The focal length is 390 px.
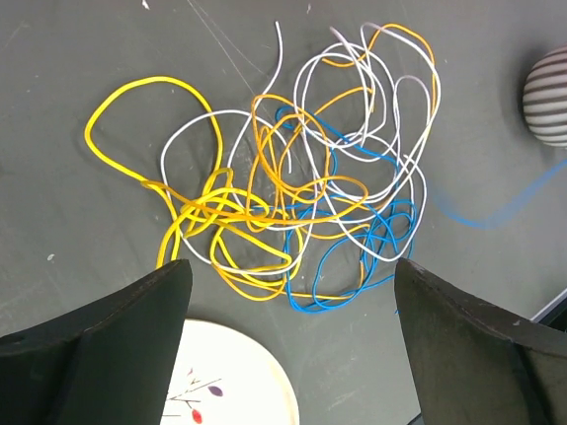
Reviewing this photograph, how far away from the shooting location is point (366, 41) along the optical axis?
302 mm

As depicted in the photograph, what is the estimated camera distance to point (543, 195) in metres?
0.419

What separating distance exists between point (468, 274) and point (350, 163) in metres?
0.181

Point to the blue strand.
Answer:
(471, 222)

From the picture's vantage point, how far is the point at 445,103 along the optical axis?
0.344 metres

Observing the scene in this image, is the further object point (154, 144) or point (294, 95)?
point (294, 95)

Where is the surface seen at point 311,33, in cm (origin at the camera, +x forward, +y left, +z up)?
(28.1, -2.1, 13.1)

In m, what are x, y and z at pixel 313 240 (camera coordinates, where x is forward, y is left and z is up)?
(0.298, -0.023, -0.021)

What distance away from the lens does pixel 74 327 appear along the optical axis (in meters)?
0.082

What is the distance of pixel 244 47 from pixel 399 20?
0.458 feet

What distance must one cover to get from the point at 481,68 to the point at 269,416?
357 mm

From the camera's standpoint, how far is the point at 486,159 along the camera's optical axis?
1.225 feet

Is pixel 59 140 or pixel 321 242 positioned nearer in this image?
pixel 59 140

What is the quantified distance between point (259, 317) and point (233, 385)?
50 millimetres

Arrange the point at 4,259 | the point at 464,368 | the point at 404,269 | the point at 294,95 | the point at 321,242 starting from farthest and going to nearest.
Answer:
1. the point at 321,242
2. the point at 294,95
3. the point at 4,259
4. the point at 404,269
5. the point at 464,368

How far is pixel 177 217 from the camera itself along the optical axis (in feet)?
0.815

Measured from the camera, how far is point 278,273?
0.867 ft

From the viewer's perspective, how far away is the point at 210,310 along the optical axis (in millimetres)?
268
